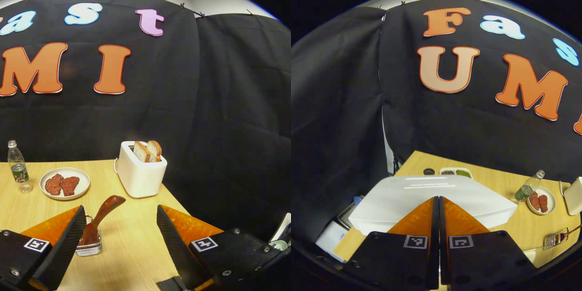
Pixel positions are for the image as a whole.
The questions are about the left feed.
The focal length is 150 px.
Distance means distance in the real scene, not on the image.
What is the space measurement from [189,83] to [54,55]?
786 millimetres

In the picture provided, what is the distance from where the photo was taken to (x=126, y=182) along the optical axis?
1.641 ft

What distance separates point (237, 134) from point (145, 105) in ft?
1.71

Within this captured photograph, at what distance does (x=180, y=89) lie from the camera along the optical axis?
82.3 cm

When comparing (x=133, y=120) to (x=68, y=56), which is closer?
(x=68, y=56)

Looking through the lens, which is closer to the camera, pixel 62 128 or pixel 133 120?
pixel 62 128

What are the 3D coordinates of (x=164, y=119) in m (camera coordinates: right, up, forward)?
(0.114, 0.169, 0.854)

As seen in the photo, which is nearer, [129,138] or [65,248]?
[65,248]

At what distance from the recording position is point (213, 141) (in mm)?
788

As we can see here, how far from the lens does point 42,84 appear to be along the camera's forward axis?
0.51 metres

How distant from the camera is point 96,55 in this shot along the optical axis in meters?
0.56

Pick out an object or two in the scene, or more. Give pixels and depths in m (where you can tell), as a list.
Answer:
- chopstick holder (88, 247): 0.227 m
- wooden spoon (101, 217)

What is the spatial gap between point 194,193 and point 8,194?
0.98 m

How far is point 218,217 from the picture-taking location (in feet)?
2.29

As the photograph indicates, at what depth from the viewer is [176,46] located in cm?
71.1

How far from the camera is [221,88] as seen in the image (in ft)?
2.36

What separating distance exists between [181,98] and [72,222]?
0.89 meters

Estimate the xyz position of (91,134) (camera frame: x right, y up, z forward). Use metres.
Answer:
(-0.272, 0.061, 0.717)
